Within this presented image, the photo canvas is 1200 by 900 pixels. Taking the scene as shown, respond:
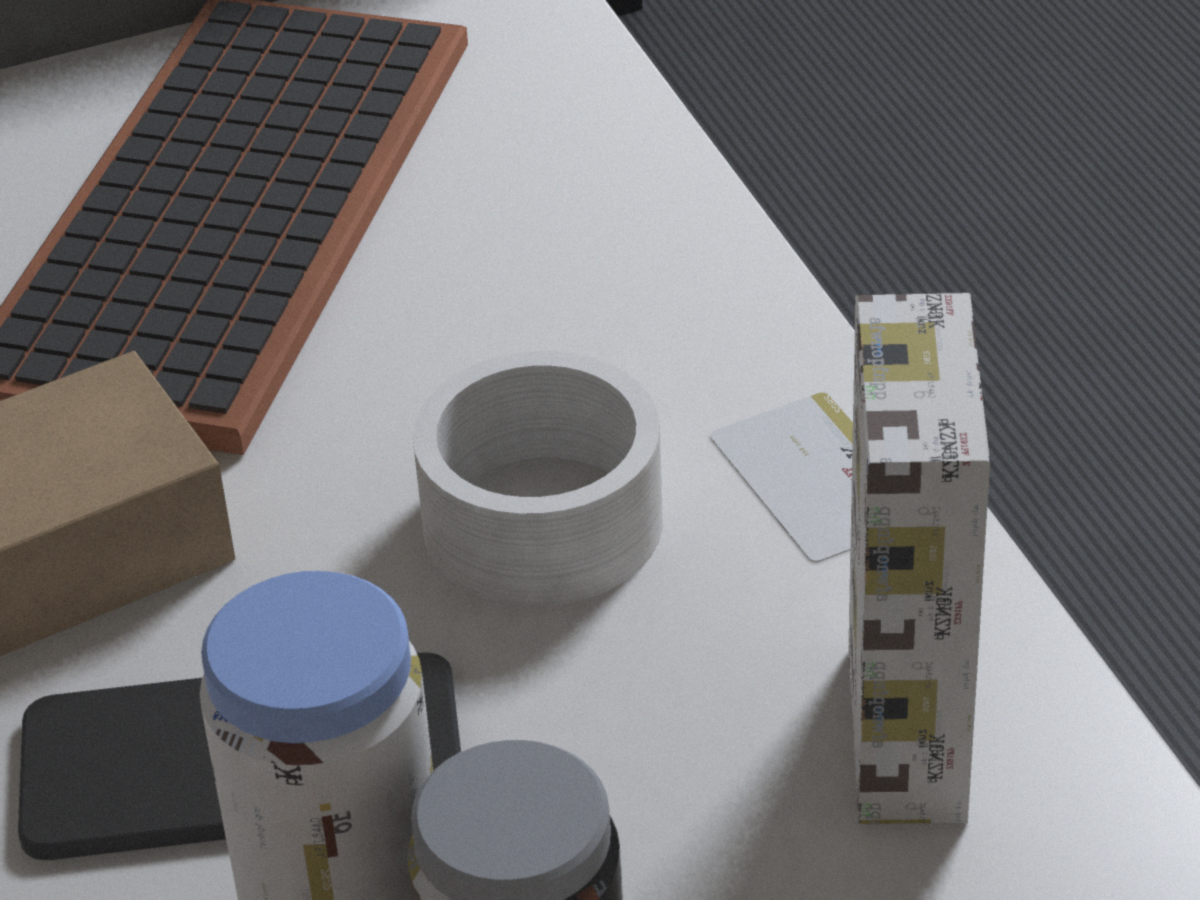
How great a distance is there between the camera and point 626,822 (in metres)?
1.025

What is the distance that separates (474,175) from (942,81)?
59.89 inches

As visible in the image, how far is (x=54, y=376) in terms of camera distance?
1.196 m

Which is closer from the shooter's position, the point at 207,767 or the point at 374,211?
the point at 207,767

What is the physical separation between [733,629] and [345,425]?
0.645ft

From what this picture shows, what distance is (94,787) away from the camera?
103.6 cm

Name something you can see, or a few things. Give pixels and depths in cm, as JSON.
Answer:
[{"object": "box", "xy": [916, 555], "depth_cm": 93.3}, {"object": "card", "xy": [799, 469], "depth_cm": 115.8}]

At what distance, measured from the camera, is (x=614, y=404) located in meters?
1.134

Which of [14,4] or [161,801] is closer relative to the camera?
[161,801]

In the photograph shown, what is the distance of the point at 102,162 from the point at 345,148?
10.9 cm

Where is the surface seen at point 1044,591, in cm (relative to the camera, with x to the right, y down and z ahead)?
(16.7, 5.3, 110.2)

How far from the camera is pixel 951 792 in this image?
39.64 inches

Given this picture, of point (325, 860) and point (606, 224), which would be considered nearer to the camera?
point (325, 860)

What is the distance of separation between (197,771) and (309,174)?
346 millimetres

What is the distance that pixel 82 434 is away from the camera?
1.115 metres

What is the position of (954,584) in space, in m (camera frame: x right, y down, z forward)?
(0.114, 0.043, 0.941)

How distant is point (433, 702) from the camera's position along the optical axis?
1061 millimetres

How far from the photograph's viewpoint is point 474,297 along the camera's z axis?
1.250 metres
